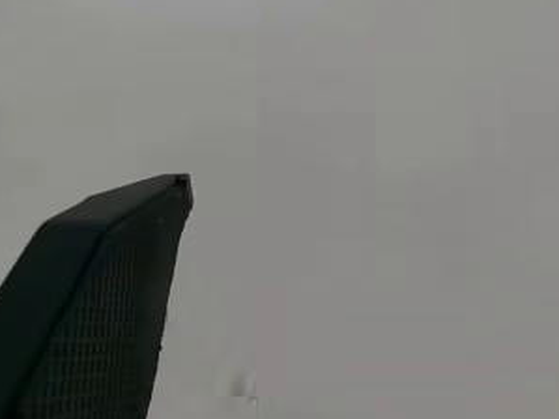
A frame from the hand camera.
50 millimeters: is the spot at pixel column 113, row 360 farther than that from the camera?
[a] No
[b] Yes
b
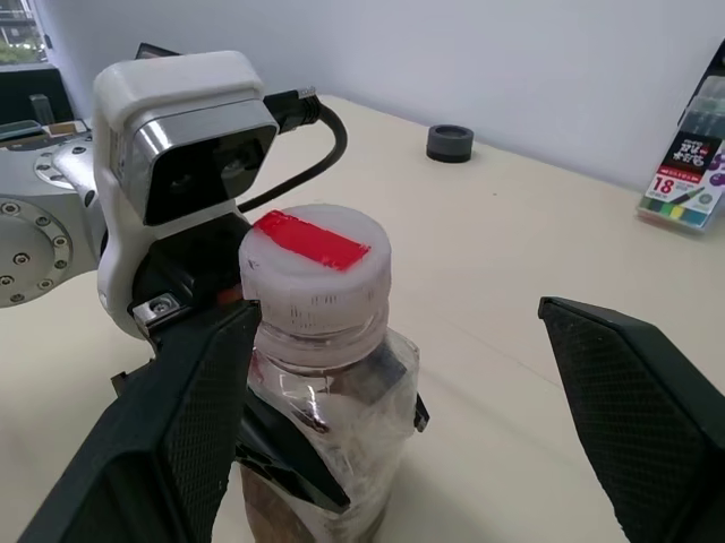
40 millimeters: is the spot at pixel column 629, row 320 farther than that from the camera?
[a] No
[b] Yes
b
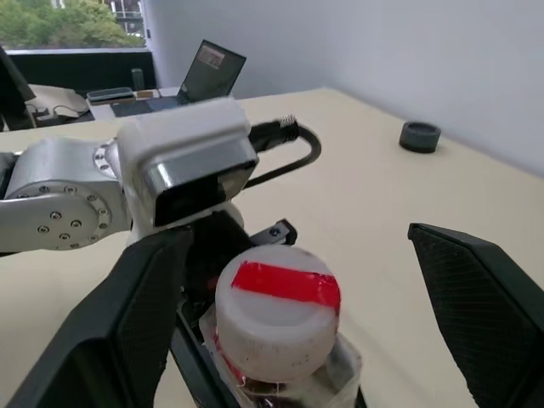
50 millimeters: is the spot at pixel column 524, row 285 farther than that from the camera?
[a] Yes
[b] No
a
